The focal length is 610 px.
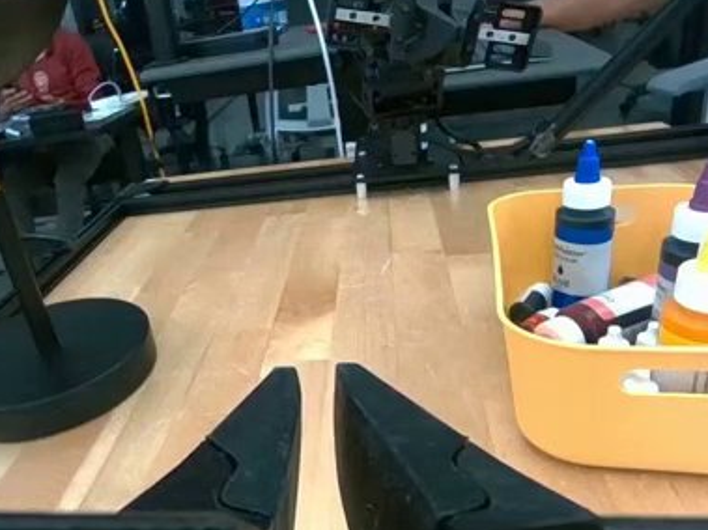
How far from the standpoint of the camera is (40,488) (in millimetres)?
317

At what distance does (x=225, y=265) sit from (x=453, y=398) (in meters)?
0.30

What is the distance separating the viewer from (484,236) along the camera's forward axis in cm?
59.5

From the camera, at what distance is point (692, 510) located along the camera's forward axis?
0.950ft

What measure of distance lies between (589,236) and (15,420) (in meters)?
0.36

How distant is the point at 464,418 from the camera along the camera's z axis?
356 mm

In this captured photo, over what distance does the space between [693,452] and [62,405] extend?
0.34 meters

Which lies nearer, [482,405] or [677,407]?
[677,407]

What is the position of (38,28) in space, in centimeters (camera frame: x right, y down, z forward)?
(-16.1, -12.1, 29.2)

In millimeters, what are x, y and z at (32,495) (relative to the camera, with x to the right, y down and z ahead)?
(-180, 130, 311)

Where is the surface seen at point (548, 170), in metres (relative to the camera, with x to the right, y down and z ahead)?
(0.222, -0.109, 0.748)

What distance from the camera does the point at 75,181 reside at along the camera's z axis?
190.7 cm

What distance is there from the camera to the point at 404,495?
0.224 feet

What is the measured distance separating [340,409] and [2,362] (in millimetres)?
387

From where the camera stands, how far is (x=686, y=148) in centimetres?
74.5

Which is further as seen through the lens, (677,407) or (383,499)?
(677,407)

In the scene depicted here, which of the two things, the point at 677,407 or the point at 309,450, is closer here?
the point at 677,407

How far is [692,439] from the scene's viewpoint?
29.1cm

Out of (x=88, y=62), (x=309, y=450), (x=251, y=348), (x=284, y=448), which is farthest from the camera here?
(x=88, y=62)

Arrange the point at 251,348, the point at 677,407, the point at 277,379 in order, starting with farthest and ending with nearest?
the point at 251,348
the point at 677,407
the point at 277,379

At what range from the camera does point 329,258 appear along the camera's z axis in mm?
581

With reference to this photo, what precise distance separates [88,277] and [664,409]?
51.1 centimetres

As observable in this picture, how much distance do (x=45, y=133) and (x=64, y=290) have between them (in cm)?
128.7
